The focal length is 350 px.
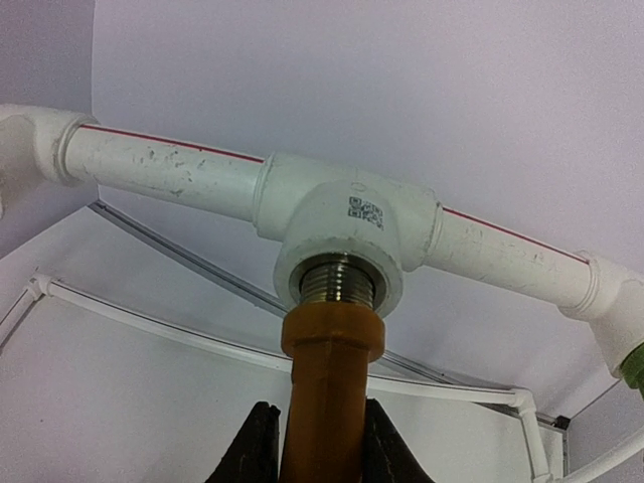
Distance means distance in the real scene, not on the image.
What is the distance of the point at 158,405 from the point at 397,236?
43.3cm

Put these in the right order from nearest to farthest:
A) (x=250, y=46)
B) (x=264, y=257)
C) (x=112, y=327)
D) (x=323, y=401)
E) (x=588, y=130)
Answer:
(x=323, y=401) → (x=588, y=130) → (x=250, y=46) → (x=112, y=327) → (x=264, y=257)

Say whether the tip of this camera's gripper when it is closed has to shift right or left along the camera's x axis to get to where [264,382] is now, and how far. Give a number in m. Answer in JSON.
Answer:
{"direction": "left", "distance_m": 0.075}

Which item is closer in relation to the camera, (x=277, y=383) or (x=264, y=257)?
(x=277, y=383)

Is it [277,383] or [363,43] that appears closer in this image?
[363,43]

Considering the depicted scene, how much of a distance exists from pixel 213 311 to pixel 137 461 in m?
0.280

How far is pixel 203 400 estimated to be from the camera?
423 millimetres

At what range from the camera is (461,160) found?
39.3 centimetres

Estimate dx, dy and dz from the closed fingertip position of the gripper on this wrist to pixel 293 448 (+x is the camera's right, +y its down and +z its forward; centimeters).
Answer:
(-0.7, -0.2, -2.1)

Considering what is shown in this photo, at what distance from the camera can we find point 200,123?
516 millimetres

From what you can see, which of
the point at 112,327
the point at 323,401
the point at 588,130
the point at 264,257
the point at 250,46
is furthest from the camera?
the point at 264,257

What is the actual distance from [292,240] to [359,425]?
0.180ft

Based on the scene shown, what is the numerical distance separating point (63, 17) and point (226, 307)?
2.090 feet

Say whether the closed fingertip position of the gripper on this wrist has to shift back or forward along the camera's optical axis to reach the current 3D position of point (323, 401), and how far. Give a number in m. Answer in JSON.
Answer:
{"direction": "back", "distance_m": 0.017}

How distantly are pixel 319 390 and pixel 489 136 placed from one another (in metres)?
0.388

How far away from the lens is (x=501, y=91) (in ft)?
1.091

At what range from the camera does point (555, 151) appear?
336mm

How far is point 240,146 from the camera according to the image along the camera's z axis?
1.669ft

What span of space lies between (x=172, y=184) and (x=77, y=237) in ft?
2.133

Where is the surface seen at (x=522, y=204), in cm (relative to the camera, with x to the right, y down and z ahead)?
(26.4, -4.8, 38.5)

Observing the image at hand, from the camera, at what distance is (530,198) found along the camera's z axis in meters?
0.377

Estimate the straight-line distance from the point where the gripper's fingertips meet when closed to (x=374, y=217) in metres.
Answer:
0.061

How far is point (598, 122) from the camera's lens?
29.5 cm

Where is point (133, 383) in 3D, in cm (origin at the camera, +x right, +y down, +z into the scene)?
(-25.2, 19.7, 41.1)

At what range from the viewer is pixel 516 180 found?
375mm

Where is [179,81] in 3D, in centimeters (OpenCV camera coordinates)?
(-21.8, -26.1, 49.2)
